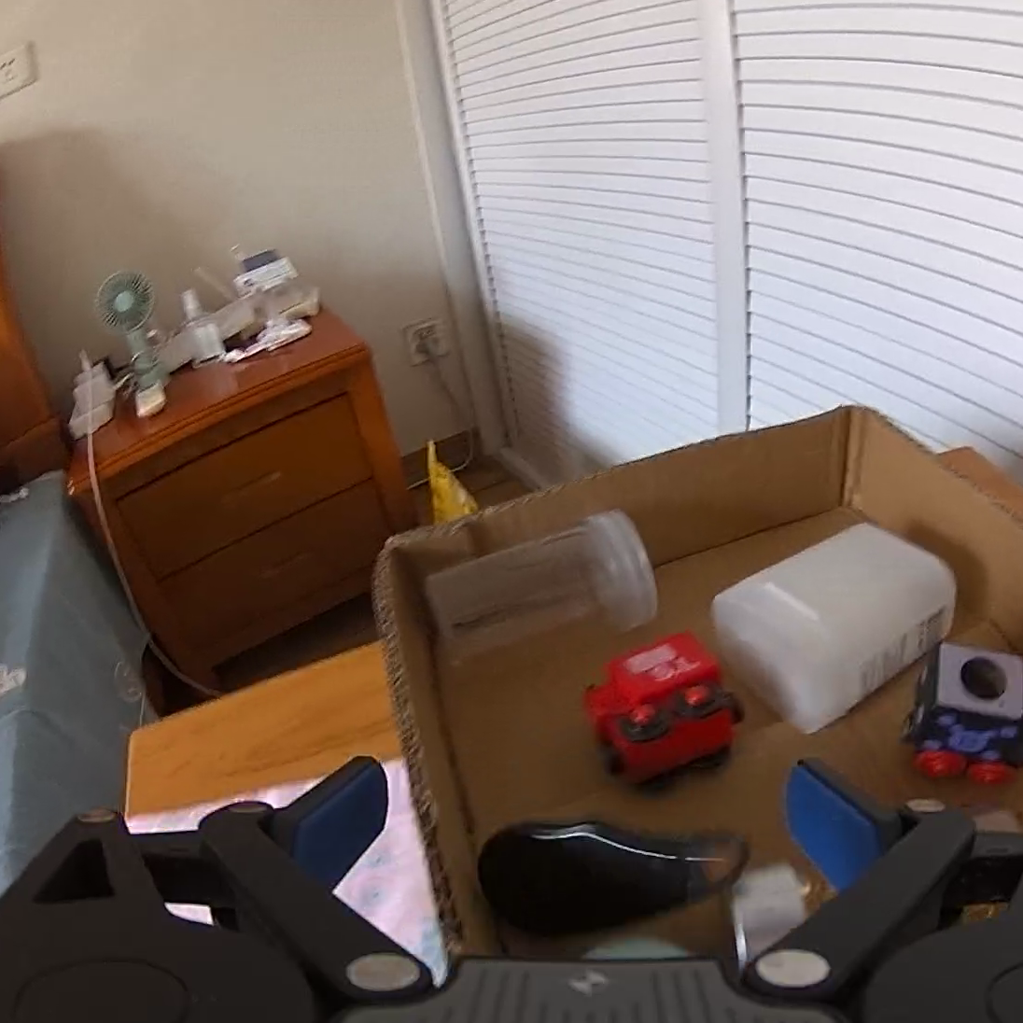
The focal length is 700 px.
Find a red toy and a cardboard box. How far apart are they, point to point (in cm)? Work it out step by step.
Red toy: pixel (660, 715), depth ≈ 23.6 cm
Cardboard box: pixel (499, 744), depth ≈ 27.4 cm
Offset across the image ≈ 6.3 cm
Depth offset = 27.4 − 23.6 = 3.8 cm
Total distance = √(offset across the image² + depth offset²) = √(6.3² + 3.8²) = 7.4 cm
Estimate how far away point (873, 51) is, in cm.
37.9
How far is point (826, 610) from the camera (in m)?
0.245
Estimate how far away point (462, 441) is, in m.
1.507
